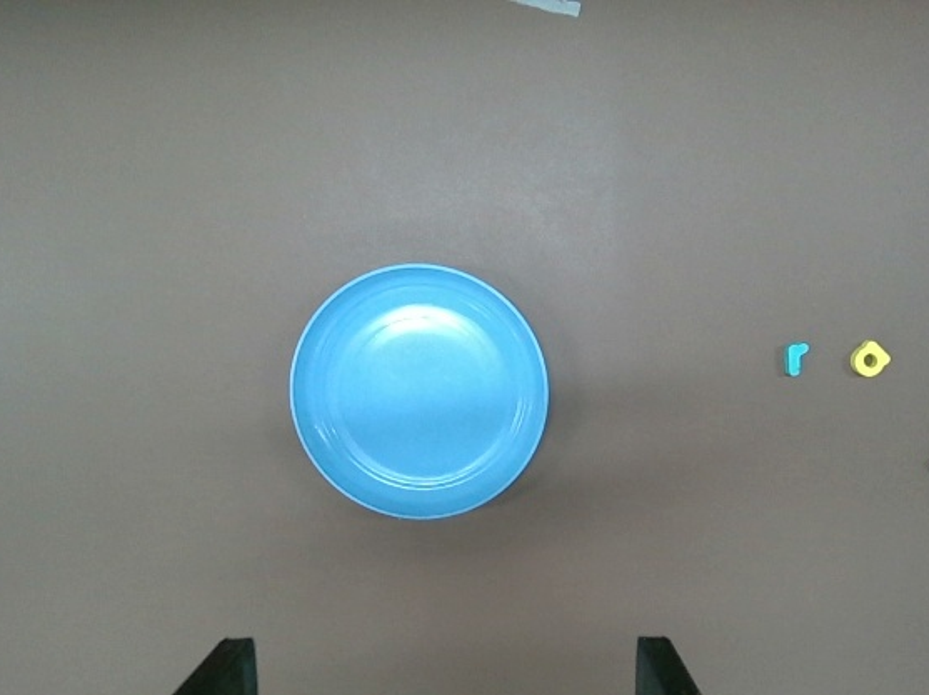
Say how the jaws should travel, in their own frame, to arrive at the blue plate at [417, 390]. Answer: Left 4.7 cm, then up 4.4 cm, then forward 35.7 cm.
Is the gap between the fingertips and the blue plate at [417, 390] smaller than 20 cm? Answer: No.
